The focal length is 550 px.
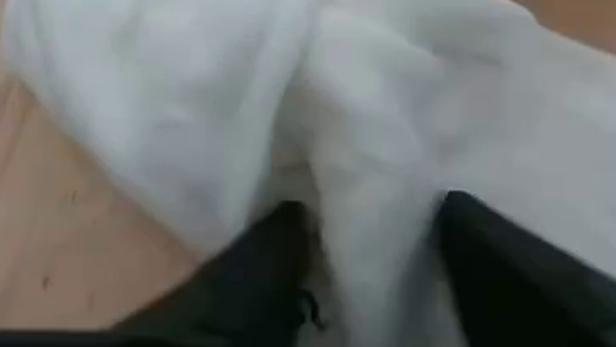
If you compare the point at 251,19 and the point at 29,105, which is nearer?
the point at 251,19

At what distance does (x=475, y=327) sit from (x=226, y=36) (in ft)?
0.213

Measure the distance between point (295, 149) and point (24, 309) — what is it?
0.211 feet

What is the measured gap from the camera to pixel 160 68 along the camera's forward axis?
0.099 meters

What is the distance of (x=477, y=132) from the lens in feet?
0.342

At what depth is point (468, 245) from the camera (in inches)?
3.54

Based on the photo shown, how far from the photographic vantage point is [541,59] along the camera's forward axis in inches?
4.21

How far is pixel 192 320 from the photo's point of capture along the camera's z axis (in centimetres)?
6.1

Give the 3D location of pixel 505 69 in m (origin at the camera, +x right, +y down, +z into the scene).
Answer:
(0.039, -0.020, 0.105)

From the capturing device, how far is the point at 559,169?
10.3 cm

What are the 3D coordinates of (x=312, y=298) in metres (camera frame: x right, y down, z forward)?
(0.001, 0.023, 0.101)

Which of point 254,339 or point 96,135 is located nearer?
point 254,339

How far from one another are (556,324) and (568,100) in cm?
5.7

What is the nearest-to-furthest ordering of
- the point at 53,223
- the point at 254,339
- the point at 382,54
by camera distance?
1. the point at 254,339
2. the point at 382,54
3. the point at 53,223

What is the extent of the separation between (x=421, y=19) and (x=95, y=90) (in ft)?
0.207

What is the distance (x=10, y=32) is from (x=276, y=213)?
0.260 ft

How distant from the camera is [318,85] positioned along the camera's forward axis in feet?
0.307

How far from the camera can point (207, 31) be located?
97 mm

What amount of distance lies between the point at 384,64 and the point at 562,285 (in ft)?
0.153

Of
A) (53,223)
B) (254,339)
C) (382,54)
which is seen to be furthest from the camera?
(53,223)

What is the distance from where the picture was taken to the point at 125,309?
110 millimetres

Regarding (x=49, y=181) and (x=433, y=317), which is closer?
(x=433, y=317)

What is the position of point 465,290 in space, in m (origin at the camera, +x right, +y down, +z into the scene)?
(0.027, 0.020, 0.093)
